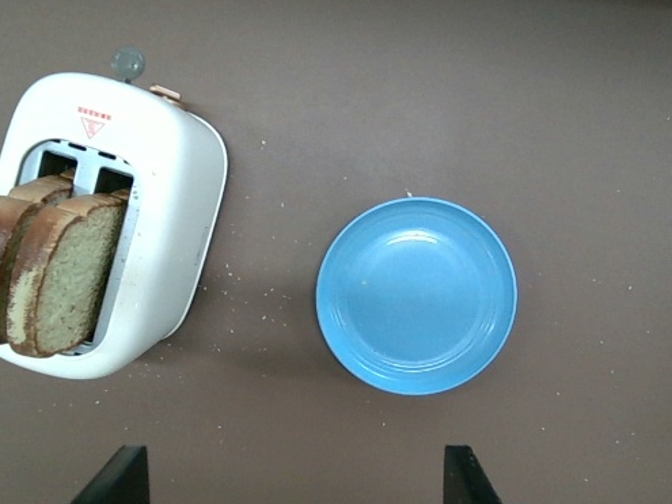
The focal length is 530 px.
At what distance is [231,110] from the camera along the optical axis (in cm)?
52.1

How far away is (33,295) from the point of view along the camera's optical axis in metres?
0.302

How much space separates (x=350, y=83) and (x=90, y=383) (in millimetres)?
409

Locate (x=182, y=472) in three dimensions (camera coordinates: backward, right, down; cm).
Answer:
(-55.7, -16.5, 23.6)

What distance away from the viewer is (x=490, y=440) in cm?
56.1

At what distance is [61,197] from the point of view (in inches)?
14.23

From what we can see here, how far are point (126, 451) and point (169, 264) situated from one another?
0.272 meters

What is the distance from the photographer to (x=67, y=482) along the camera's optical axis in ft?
1.820

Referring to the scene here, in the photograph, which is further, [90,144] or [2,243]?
[90,144]

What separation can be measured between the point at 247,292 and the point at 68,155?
225 millimetres

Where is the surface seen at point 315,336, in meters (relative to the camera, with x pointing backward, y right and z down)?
(-0.545, -0.021, 0.087)

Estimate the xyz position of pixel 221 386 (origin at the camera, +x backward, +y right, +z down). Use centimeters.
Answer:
(-54.8, -12.0, 14.1)

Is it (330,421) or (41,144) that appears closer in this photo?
(41,144)

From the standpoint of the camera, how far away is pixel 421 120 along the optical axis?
0.527 meters

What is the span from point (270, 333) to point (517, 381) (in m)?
0.266

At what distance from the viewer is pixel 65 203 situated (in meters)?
0.332

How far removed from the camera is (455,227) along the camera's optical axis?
0.523 metres

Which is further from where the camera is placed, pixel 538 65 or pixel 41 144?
pixel 538 65

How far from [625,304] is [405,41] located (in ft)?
1.161

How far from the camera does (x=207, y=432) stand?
55.3 cm

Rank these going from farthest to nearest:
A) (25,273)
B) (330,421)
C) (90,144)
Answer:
(330,421) > (90,144) > (25,273)

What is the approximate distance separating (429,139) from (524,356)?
24.8 centimetres

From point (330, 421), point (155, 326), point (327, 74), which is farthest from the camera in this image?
point (330, 421)
